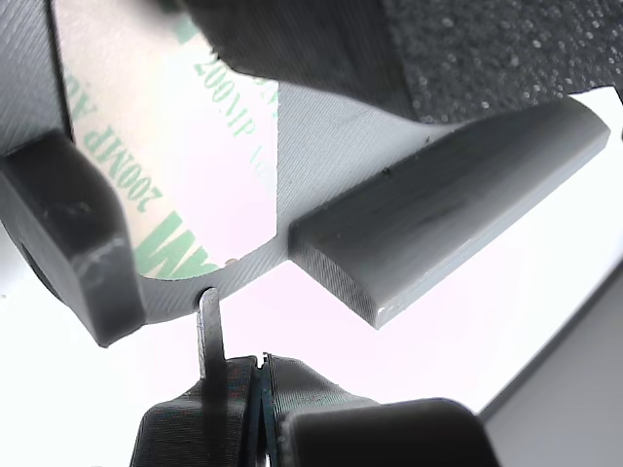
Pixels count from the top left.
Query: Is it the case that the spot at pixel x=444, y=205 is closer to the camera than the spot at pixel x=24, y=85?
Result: No
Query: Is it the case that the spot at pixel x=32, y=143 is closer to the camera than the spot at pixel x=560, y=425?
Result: Yes
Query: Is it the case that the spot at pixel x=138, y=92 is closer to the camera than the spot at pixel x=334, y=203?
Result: Yes
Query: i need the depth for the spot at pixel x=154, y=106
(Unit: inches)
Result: 3.0
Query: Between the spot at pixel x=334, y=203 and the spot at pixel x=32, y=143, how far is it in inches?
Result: 2.4
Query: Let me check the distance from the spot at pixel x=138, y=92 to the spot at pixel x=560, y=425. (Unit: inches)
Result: 27.5
